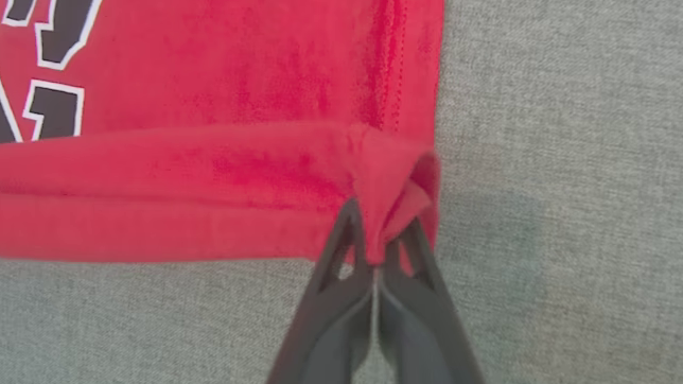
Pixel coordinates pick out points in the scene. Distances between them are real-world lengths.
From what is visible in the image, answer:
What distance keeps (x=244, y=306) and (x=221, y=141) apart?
55 millimetres

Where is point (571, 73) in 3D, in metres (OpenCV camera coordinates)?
(0.067, -0.034, 0.148)

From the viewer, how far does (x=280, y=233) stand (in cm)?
15.4

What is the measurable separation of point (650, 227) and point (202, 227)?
0.127m

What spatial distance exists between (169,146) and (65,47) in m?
0.075

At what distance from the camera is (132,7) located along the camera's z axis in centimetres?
18.9

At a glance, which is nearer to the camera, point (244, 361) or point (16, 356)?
point (244, 361)

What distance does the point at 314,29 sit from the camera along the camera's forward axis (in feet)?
0.540

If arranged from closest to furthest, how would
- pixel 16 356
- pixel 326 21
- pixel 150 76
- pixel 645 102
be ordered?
1. pixel 645 102
2. pixel 326 21
3. pixel 150 76
4. pixel 16 356

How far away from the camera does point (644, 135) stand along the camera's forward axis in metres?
0.142

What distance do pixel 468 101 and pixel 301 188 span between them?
0.056m

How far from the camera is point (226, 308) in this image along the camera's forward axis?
177 millimetres

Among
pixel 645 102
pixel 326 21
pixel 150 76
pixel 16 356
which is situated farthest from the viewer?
pixel 16 356

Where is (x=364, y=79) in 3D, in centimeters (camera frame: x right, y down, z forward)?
(0.7, -3.5, 16.0)

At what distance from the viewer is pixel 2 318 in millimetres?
208

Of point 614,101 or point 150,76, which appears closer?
point 614,101

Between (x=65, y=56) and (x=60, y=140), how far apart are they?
47 mm

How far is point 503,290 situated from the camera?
0.496 ft

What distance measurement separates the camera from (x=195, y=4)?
182mm

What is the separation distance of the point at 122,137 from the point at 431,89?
0.096 meters

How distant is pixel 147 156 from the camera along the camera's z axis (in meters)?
0.162

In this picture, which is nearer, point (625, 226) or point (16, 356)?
point (625, 226)

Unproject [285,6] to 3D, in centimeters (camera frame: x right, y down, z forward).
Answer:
(-1.8, -6.0, 16.9)
